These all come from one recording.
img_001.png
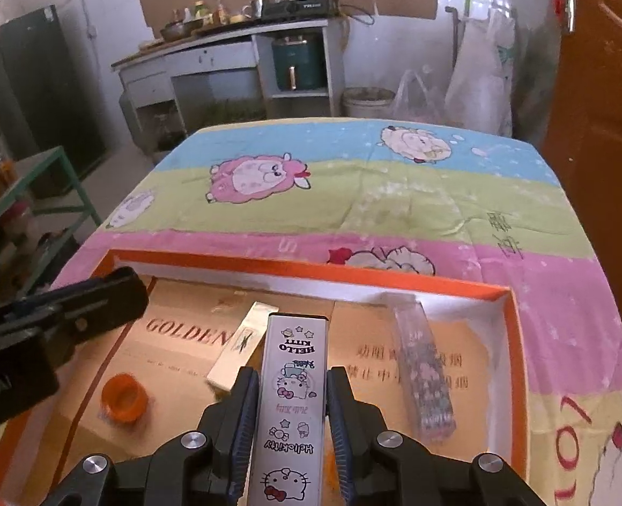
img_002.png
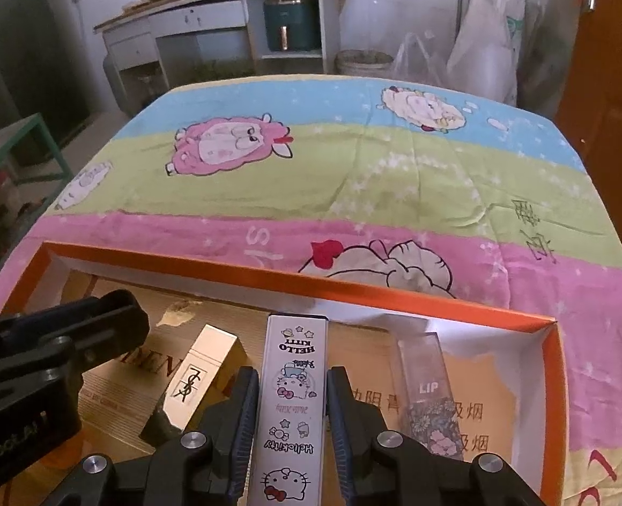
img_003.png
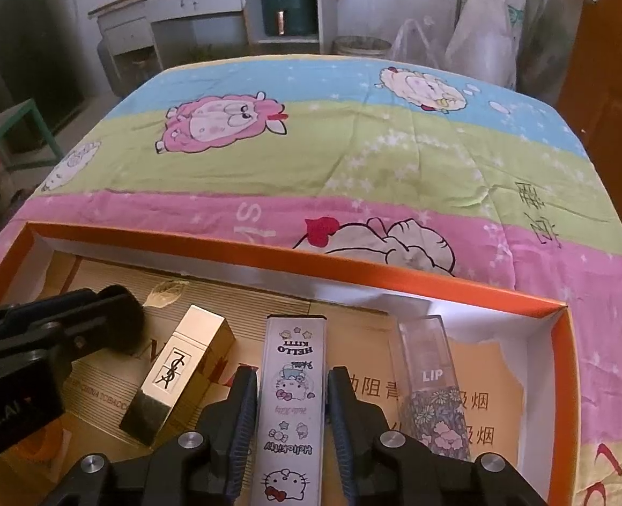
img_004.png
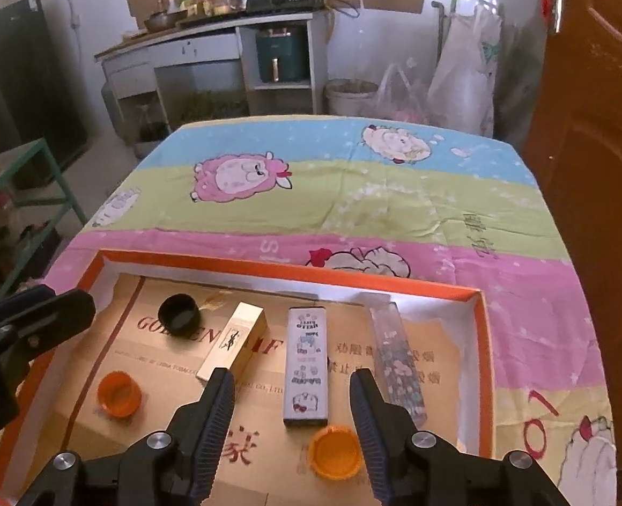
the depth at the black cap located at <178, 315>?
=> Roughly 222 millimetres.
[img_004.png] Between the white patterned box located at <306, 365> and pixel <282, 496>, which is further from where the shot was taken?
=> The white patterned box located at <306, 365> lies farther out.
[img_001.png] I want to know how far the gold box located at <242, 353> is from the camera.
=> Roughly 175 millimetres.
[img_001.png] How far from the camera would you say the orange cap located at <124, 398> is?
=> Looks like 164 millimetres.
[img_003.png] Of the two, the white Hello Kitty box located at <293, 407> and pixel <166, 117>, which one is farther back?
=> Probably pixel <166, 117>.
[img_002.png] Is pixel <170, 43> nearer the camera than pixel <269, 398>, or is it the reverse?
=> Pixel <269, 398>, it seems.
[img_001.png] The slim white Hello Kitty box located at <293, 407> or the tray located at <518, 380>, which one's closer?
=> Going with the slim white Hello Kitty box.
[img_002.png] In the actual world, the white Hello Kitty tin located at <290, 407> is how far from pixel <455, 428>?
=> Straight line: 63 millimetres.
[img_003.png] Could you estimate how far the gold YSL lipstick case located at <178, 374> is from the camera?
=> That's 110 millimetres.
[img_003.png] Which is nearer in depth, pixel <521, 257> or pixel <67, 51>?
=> pixel <521, 257>
